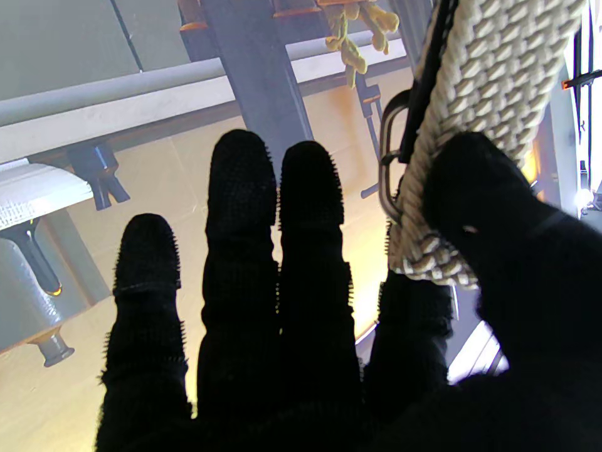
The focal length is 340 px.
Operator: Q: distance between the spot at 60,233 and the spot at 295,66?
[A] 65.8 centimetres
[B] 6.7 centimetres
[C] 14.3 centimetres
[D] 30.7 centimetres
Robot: [D]
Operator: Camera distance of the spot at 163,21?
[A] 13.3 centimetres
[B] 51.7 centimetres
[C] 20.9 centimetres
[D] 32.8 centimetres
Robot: [D]
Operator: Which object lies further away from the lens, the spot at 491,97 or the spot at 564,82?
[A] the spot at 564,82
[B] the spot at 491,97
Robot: [A]
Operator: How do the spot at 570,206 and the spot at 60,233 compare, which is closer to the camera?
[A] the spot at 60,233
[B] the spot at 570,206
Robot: [A]
